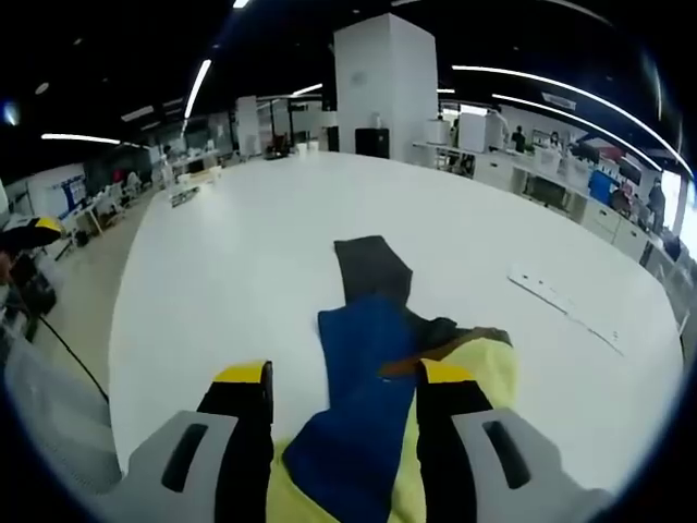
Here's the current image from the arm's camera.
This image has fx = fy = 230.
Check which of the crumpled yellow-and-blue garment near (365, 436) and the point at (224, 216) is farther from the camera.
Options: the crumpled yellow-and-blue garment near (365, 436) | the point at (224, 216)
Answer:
the point at (224, 216)
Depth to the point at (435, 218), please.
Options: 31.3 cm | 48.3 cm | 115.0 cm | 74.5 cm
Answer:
48.3 cm
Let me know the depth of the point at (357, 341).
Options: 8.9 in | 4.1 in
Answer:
8.9 in
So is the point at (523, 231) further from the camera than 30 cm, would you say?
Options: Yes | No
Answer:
Yes
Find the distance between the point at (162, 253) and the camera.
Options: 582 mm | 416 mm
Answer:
416 mm
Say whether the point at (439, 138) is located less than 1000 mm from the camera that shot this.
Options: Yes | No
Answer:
No
